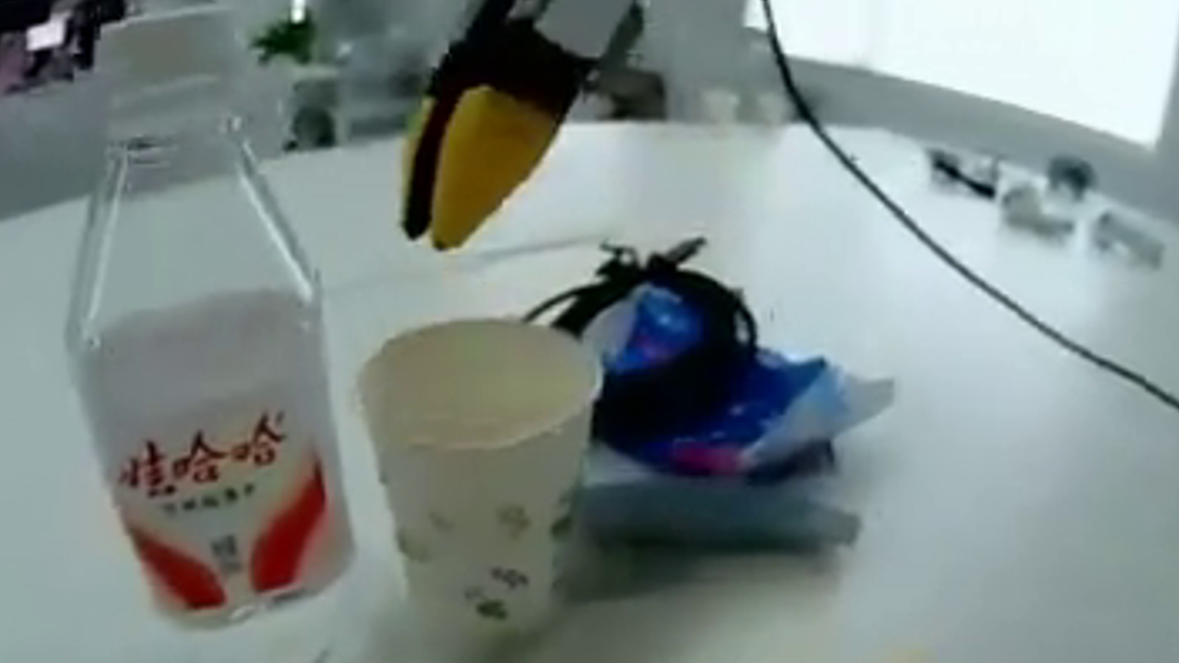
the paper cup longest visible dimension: 0.097 m.
